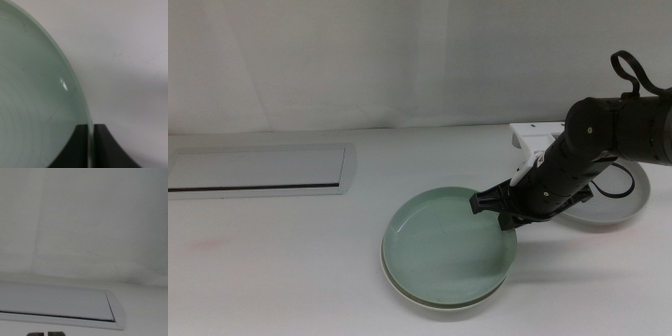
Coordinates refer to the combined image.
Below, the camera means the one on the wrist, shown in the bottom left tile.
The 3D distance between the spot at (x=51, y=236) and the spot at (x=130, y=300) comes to 19.4 cm.
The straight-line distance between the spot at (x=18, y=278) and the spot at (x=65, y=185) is 20.6 cm.
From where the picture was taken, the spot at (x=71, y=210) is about 53.0 cm away.
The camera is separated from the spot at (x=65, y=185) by 50.6 cm.
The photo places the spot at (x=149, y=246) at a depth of 58.4 cm.
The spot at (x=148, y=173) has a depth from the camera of 51.5 cm.
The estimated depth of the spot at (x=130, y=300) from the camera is 54.9 cm.
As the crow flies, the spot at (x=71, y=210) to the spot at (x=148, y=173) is 15.0 cm.
